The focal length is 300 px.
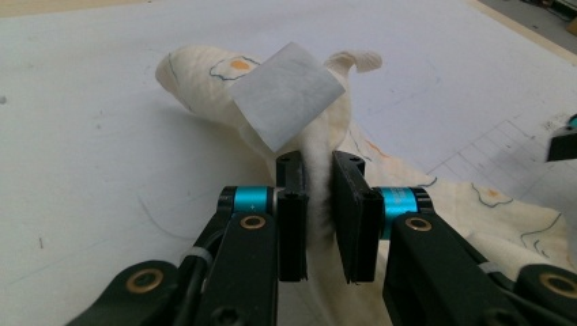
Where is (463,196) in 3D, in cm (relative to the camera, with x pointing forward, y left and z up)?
(18.8, -11.2, -2.1)

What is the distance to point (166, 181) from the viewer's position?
160 millimetres

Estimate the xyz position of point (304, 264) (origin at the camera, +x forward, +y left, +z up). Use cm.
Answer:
(8.3, -0.4, -2.8)

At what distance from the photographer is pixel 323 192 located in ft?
0.330

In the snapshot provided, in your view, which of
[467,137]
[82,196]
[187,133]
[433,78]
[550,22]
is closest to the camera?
[82,196]

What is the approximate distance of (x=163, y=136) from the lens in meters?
0.177

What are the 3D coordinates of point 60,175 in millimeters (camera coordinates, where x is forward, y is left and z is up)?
(151, 118, -7)

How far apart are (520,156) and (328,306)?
0.710 feet

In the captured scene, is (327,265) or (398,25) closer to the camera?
(327,265)

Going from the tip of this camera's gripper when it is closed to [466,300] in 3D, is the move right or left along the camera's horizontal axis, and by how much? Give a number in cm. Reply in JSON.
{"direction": "right", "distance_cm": 2.0}

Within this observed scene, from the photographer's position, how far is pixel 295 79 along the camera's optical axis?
0.108 metres

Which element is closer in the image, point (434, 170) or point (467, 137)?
point (434, 170)

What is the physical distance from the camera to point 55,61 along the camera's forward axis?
19.9 centimetres

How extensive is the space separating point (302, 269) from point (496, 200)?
0.165 meters

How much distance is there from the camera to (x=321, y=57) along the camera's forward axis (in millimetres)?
260

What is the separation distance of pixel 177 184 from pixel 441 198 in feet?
0.519

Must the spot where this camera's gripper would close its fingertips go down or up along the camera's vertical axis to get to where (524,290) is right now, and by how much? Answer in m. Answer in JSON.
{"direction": "down", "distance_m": 0.016}

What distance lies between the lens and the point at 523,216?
0.596 feet

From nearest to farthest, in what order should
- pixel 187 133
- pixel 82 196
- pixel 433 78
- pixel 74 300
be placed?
pixel 74 300 < pixel 82 196 < pixel 187 133 < pixel 433 78

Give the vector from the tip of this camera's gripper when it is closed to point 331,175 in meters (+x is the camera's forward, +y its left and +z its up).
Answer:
(-0.009, -0.006, 0.003)

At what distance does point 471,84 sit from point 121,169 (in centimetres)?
30.1

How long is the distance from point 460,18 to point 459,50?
0.093 metres

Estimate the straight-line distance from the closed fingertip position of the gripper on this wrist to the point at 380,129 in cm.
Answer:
12.2

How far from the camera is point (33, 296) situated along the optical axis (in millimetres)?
118

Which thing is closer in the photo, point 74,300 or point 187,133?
point 74,300

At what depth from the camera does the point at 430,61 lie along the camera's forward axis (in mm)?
292

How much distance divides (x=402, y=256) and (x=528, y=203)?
18.9cm
